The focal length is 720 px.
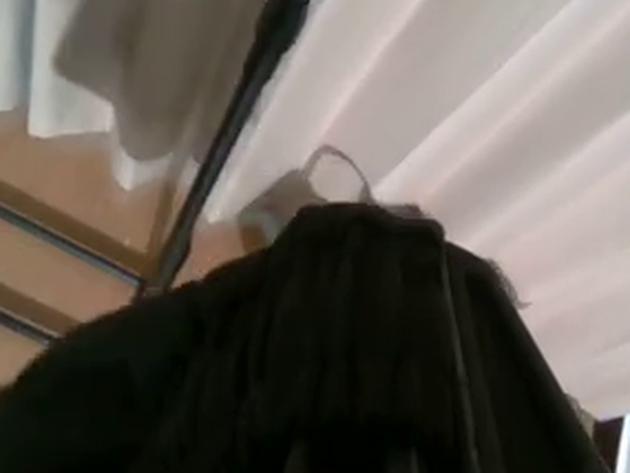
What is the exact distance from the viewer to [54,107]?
4.073ft

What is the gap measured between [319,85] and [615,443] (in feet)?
3.210

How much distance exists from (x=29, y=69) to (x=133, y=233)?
1.037ft

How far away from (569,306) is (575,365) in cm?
20.2

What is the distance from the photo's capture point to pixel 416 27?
0.921 metres

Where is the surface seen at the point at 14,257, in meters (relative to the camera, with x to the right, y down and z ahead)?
(-0.499, 0.037, 1.237)

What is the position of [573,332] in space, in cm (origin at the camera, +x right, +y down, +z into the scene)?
(48.6, 17.9, 130.4)

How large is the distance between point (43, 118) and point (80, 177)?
0.126 meters

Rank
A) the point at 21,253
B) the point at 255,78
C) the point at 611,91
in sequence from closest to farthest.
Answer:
the point at 255,78, the point at 611,91, the point at 21,253

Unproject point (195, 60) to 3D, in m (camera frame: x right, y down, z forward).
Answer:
(-0.168, -0.251, 1.072)

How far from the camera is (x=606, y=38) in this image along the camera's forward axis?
0.797 meters

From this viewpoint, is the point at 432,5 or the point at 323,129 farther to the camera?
the point at 323,129

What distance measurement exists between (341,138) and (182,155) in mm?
322

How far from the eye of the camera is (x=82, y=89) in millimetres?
1212

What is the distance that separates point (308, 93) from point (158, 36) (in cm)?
22.0

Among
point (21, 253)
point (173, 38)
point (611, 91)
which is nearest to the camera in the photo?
point (611, 91)

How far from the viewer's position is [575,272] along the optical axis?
3.806 ft

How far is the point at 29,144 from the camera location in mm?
1331

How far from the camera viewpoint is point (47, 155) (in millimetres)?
1334

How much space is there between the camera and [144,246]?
1.325 m

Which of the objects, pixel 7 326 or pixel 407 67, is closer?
pixel 407 67

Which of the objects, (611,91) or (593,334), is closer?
(611,91)

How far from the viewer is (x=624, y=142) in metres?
0.883
